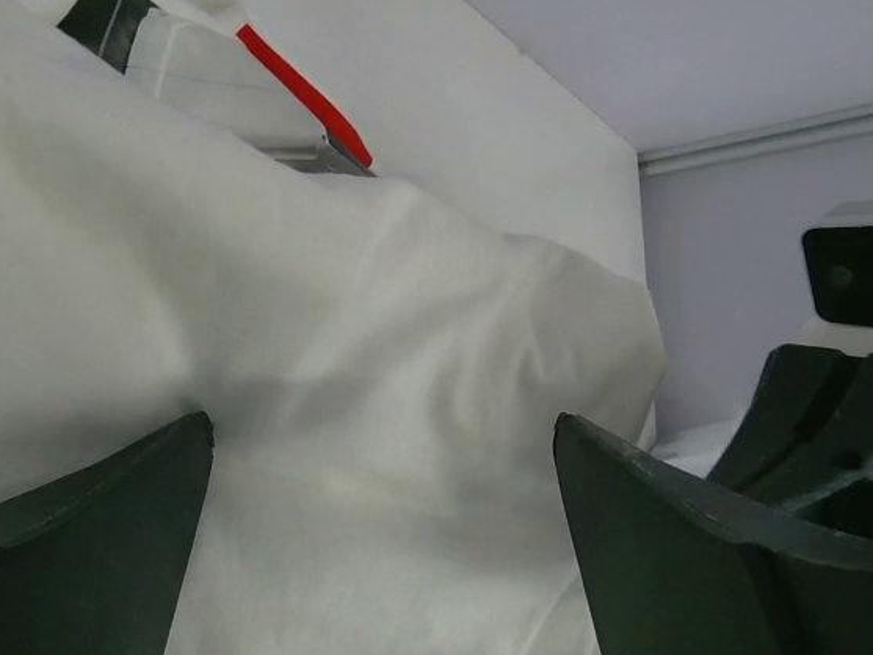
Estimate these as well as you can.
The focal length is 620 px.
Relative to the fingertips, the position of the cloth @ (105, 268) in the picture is higher.
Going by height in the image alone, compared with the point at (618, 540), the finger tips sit higher.
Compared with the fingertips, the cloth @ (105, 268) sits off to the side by 59 mm left.
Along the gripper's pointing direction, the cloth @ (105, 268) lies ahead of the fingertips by 17 mm.
